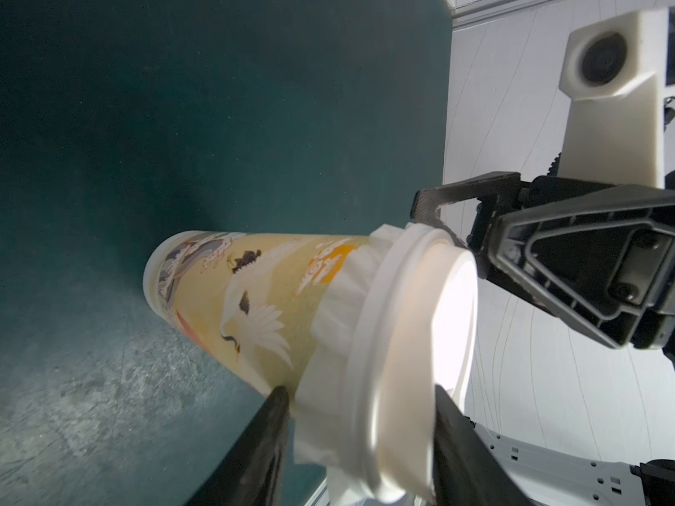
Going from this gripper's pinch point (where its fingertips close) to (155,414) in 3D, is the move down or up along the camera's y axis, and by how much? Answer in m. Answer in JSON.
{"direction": "down", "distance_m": 0.050}

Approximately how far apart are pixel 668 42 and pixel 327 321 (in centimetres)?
19.7

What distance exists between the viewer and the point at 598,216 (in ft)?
0.38

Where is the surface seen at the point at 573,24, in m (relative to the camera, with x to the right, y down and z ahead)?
(0.464, -0.420, 0.512)

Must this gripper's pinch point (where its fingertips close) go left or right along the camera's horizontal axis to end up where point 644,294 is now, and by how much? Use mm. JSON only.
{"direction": "right", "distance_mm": 130}

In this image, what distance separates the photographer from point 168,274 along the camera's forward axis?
0.525 feet

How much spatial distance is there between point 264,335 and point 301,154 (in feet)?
0.68

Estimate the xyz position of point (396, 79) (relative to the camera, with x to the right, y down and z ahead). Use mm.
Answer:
(87, -238, 404)

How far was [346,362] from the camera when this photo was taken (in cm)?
7.7

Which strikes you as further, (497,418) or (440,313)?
(497,418)

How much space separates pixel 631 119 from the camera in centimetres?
12.3

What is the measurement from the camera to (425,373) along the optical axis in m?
0.07

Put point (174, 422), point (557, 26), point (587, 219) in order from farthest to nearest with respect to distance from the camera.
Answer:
point (557, 26), point (174, 422), point (587, 219)

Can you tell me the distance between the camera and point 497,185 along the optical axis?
6.81 inches

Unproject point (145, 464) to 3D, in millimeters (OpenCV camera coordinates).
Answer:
(-123, 127, 194)

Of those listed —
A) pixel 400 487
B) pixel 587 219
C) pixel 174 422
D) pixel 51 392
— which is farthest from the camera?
pixel 174 422

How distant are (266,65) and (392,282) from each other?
0.22 m

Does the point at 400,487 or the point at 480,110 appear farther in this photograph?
the point at 480,110

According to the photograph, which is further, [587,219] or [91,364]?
[91,364]

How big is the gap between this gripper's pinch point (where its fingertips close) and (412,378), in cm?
3.1

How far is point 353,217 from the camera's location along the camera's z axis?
35.2 cm

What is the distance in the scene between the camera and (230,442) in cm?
24.4

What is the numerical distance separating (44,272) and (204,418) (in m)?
0.14

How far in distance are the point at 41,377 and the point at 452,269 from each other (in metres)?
0.20

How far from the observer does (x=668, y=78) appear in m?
0.12

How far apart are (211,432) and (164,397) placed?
0.05m

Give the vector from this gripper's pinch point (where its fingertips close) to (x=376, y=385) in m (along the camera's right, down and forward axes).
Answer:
(0.003, -0.017, -0.024)
